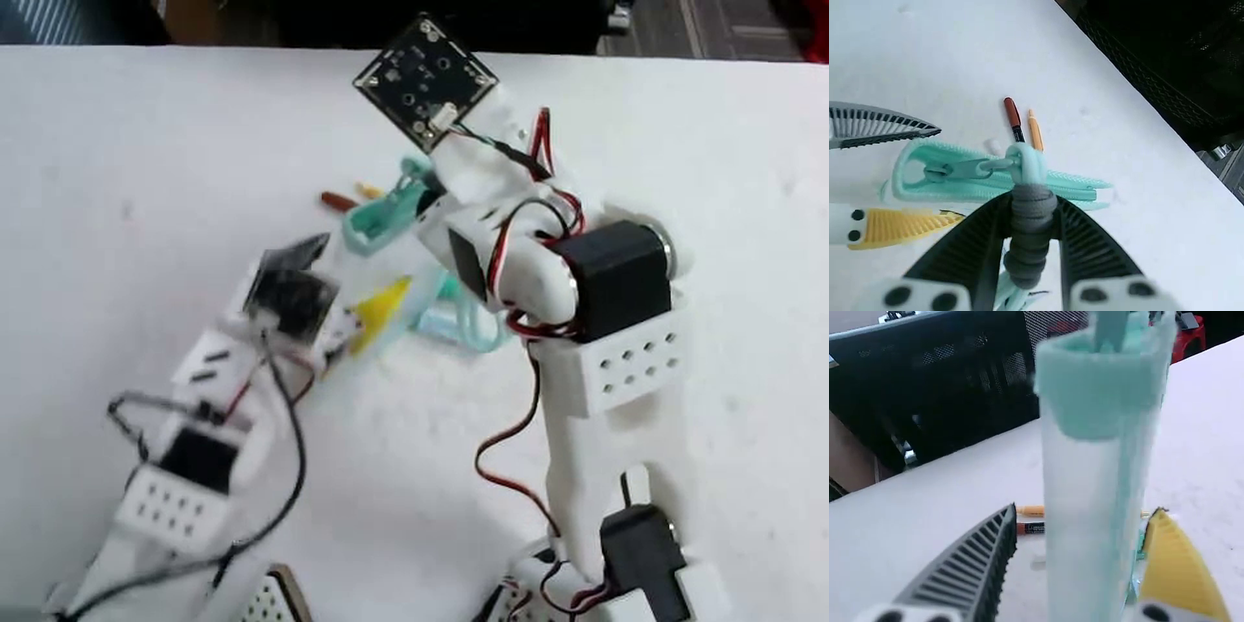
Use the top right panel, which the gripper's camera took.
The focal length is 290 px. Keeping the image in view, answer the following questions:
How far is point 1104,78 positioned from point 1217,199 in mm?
260

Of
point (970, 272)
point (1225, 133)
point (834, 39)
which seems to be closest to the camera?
point (970, 272)

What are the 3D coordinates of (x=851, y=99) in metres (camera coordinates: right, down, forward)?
(-0.216, -0.064, 0.331)

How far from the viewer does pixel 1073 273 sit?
0.086 metres

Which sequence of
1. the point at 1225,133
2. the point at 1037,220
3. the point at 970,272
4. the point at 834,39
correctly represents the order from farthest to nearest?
the point at 1225,133 > the point at 834,39 > the point at 1037,220 > the point at 970,272

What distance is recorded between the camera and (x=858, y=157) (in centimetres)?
31.4

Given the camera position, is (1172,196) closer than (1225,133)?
Yes

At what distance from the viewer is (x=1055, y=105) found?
418 millimetres

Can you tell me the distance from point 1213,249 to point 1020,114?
34.1 centimetres

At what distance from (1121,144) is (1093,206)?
0.107 meters

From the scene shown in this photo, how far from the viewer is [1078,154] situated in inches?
15.97

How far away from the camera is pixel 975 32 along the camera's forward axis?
41.3cm

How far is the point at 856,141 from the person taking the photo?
0.170 metres

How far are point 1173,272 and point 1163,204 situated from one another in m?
0.091

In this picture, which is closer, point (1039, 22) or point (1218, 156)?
point (1039, 22)

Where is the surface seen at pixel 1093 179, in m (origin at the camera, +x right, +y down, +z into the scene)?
(0.071, 0.032, 0.401)

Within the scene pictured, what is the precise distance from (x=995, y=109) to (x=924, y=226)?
223mm

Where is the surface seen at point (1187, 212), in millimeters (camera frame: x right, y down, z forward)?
(214, 84, 433)

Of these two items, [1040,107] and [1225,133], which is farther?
[1225,133]

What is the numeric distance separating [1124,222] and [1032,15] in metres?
0.336

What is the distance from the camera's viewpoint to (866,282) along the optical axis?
0.927ft

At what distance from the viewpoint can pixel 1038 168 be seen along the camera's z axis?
13.2 cm

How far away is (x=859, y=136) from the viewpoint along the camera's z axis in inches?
6.68
